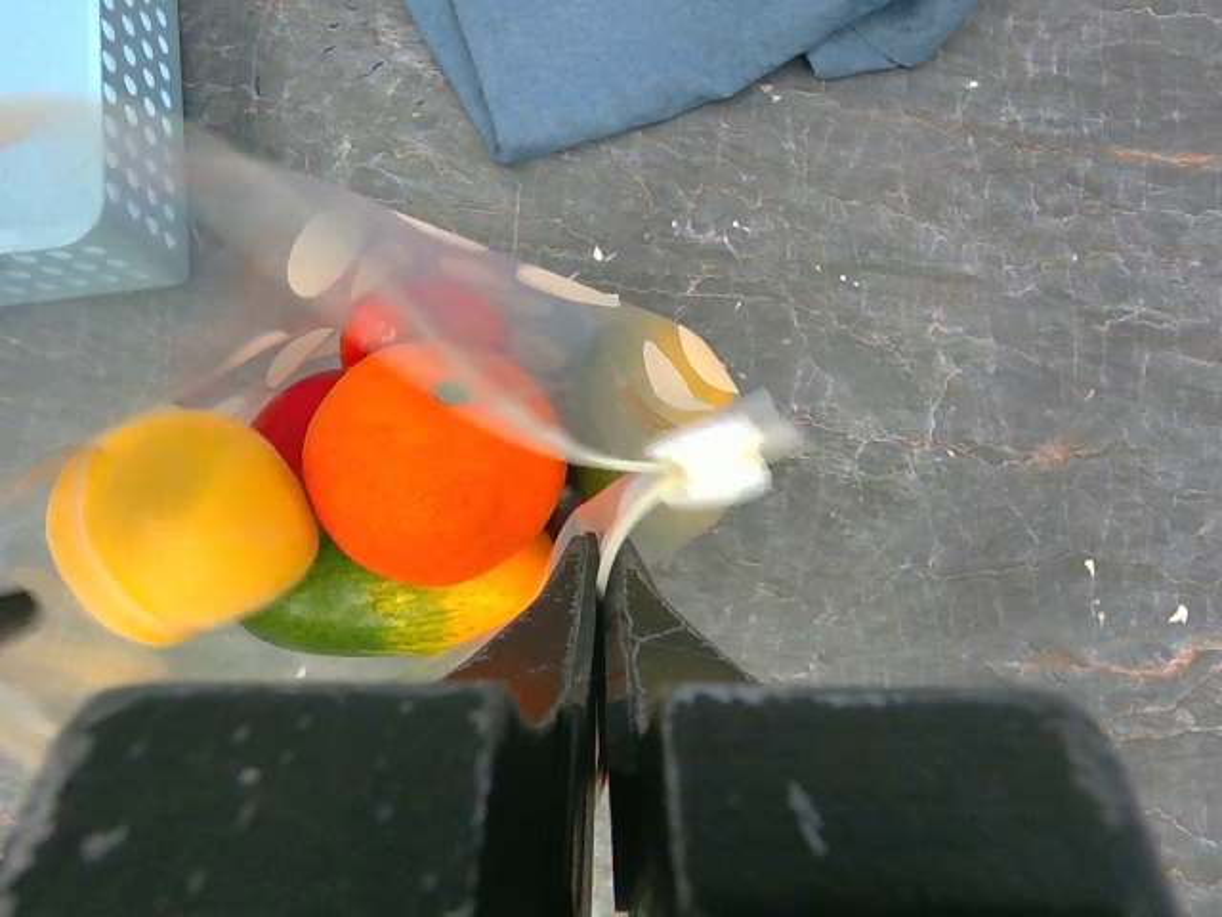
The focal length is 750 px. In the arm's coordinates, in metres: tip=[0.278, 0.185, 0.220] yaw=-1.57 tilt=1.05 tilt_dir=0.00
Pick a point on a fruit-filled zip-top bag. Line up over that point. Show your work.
Fruit-filled zip-top bag: at (401, 409)
Where the gripper would land: (604, 568)
Offset right in the picture ≈ -0.056 m
Offset up in the picture ≈ 0.040 m
Picture right, in the arm's axes = (cos(yaw), sin(yaw)) = (cos(-1.57), sin(-1.57)) = (0.001, -1.000)
Picture up, in the arm's axes = (-sin(yaw), cos(yaw)) = (1.000, 0.001)
Move = offset right × picture right + offset up × picture up = -0.056 × (0.001, -1.000) + 0.040 × (1.000, 0.001) = (0.040, 0.056) m
Goal = tip + move = (0.278, 0.185) + (0.040, 0.056) = (0.318, 0.241) m
Distance to move = √(0.040² + 0.056²) = 0.069 m
Lined up before moving (within 0.02 m)? 0.069 ≥ 0.02, so no
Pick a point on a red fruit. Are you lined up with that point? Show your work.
Red fruit: at (281, 421)
Where the gripper would land: (604, 568)
Offset right in the picture ≈ -0.100 m
Offset up in the picture ≈ 0.042 m
Picture right, in the arm's axes = (cos(yaw), sin(yaw)) = (cos(-1.57), sin(-1.57)) = (0.001, -1.000)
Picture up, in the arm's axes = (-sin(yaw), cos(yaw)) = (1.000, 0.001)
Move = offset right × picture right + offset up × picture up = -0.100 × (0.001, -1.000) + 0.042 × (1.000, 0.001) = (0.042, 0.100) m
Goal = tip + move = (0.278, 0.185) + (0.042, 0.100) = (0.320, 0.285) m
Distance to move = √(0.042² + 0.100²) = 0.108 m
Lined up (within 0.02 m)? 0.108 ≥ 0.02, so no
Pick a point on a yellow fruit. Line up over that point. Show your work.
Yellow fruit: at (180, 520)
Where the gripper would land: (604, 568)
Offset right in the picture ≈ -0.109 m
Offset up in the picture ≈ 0.008 m
Picture right, in the arm's axes = (cos(yaw), sin(yaw)) = (cos(-1.57), sin(-1.57)) = (0.001, -1.000)
Picture up, in the arm's axes = (-sin(yaw), cos(yaw)) = (1.000, 0.001)
Move = offset right × picture right + offset up × picture up = -0.109 × (0.001, -1.000) + 0.008 × (1.000, 0.001) = (0.008, 0.109) m
Goal = tip + move = (0.278, 0.185) + (0.008, 0.109) = (0.286, 0.294) m
Distance to move = √(0.008² + 0.109²) = 0.109 m
Lined up before moving (within 0.02 m)? 0.109 ≥ 0.02, so no
